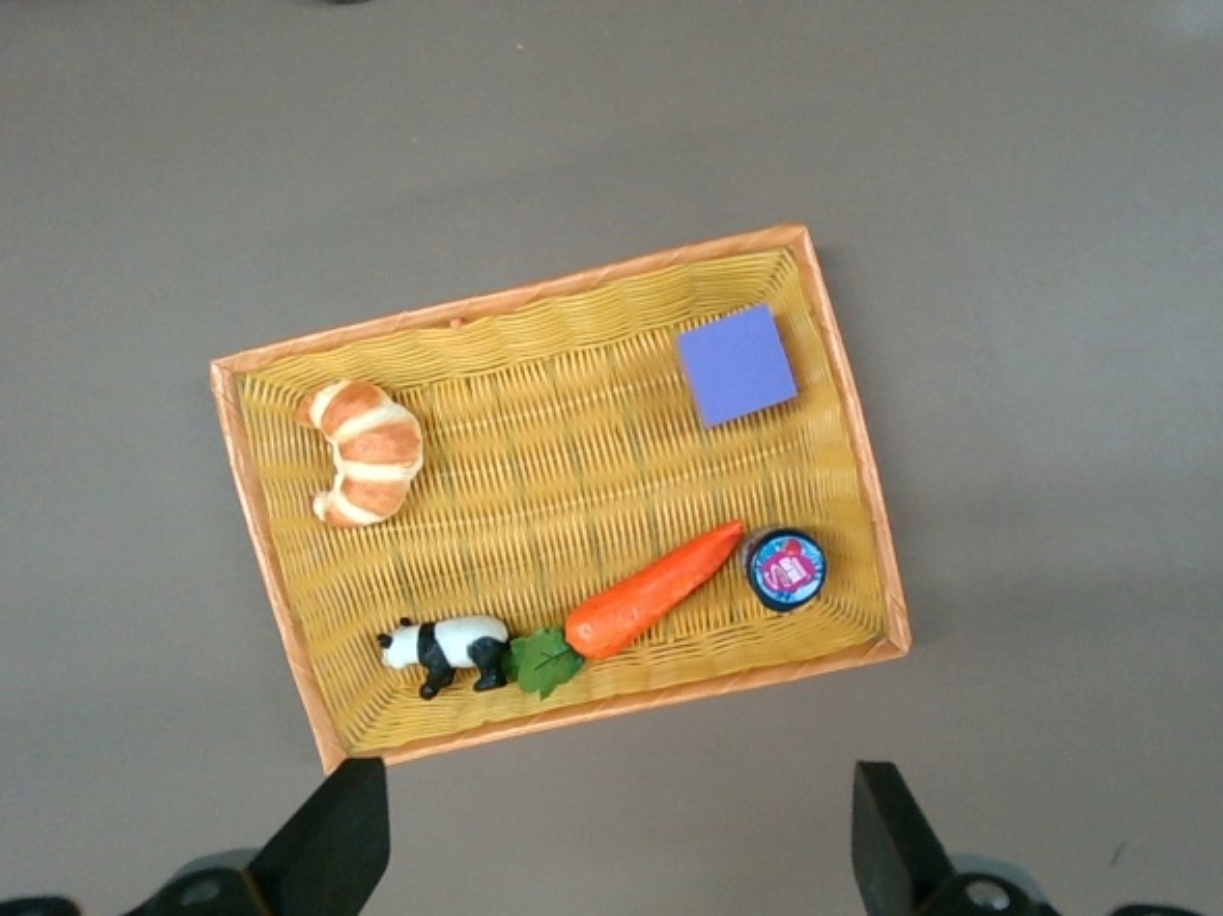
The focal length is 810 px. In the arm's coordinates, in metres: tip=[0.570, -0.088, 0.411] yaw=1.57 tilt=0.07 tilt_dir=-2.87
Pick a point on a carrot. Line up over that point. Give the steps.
Carrot: pixel (614, 616)
Going straight down, the gripper lands at: (666, 584)
Error right in the picture ≈ -0.035 m
Error up in the picture ≈ -0.020 m
Picture right, in the arm's axes = (cos(yaw), sin(yaw)) = (cos(1.57), sin(1.57)) = (0.001, 1.000)
Picture up, in the arm's axes = (-sin(yaw), cos(yaw)) = (-1.000, 0.001)
Move = error right × picture right + error up × picture up = -0.035 × (0.001, 1.000) + (-0.020) × (-1.000, 0.001) = (0.020, -0.035) m
New position = tip + move = (0.570, -0.088) + (0.020, -0.035) = (0.590, -0.123) m
Distance to move = √(0.020² + (-0.035)²) = 0.040 m
Lined up before the move (within 0.02 m)? 0.040 ≥ 0.02, so no
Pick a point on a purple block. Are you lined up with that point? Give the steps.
Purple block: pixel (734, 361)
Going straight down, the gripper lands at: (666, 584)
Error right in the picture ≈ 0.047 m
Error up in the picture ≈ 0.143 m
Picture right, in the arm's axes = (cos(yaw), sin(yaw)) = (cos(1.57), sin(1.57)) = (0.001, 1.000)
Picture up, in the arm's axes = (-sin(yaw), cos(yaw)) = (-1.000, 0.001)
Move = error right × picture right + error up × picture up = 0.047 × (0.001, 1.000) + 0.143 × (-1.000, 0.001) = (-0.143, 0.047) m
New position = tip + move = (0.570, -0.088) + (-0.143, 0.047) = (0.427, -0.041) m
Distance to move = √((-0.143)² + 0.047²) = 0.151 m
Lined up (within 0.02 m)? 0.151 ≥ 0.02, so no
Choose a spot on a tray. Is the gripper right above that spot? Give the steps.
Tray: pixel (573, 465)
Going straight down, the gripper lands at: (666, 584)
Error right in the picture ≈ -0.065 m
Error up in the picture ≈ 0.083 m
Picture right, in the arm's axes = (cos(yaw), sin(yaw)) = (cos(1.57), sin(1.57)) = (0.001, 1.000)
Picture up, in the arm's axes = (-sin(yaw), cos(yaw)) = (-1.000, 0.001)
Move = error right × picture right + error up × picture up = -0.065 × (0.001, 1.000) + 0.083 × (-1.000, 0.001) = (-0.083, -0.065) m
New position = tip + move = (0.570, -0.088) + (-0.083, -0.065) = (0.487, -0.153) m
Distance to move = √((-0.083)² + (-0.065)²) = 0.105 m
Lined up (within 0.02 m)? 0.105 ≥ 0.02, so no
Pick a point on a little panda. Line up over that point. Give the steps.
Little panda: pixel (452, 643)
Going straight down, the gripper lands at: (666, 584)
Error right in the picture ≈ -0.146 m
Error up in the picture ≈ -0.037 m
Picture right, in the arm's axes = (cos(yaw), sin(yaw)) = (cos(1.57), sin(1.57)) = (0.001, 1.000)
Picture up, in the arm's axes = (-sin(yaw), cos(yaw)) = (-1.000, 0.001)
Move = error right × picture right + error up × picture up = -0.146 × (0.001, 1.000) + (-0.037) × (-1.000, 0.001) = (0.037, -0.146) m
New position = tip + move = (0.570, -0.088) + (0.037, -0.146) = (0.607, -0.234) m
Distance to move = √(0.037² + (-0.146)²) = 0.151 m
Lined up before the move (within 0.02 m)? 0.151 ≥ 0.02, so no
